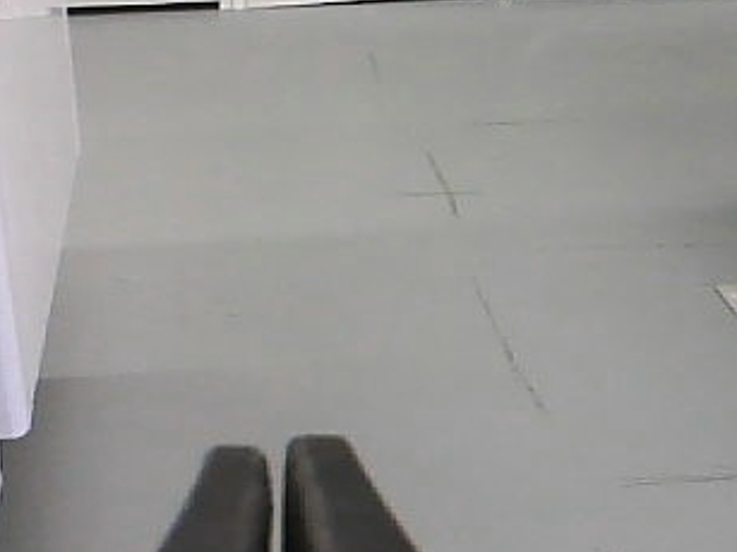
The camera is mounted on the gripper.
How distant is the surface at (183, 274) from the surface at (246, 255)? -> Approx. 0.13 meters.
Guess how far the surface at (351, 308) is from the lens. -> Approx. 2.08 meters.
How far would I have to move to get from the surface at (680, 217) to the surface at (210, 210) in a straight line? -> Approx. 0.95 meters.
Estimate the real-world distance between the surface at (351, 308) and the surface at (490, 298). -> Approx. 0.25 meters.
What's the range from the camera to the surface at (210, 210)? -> Approx. 2.44 meters.
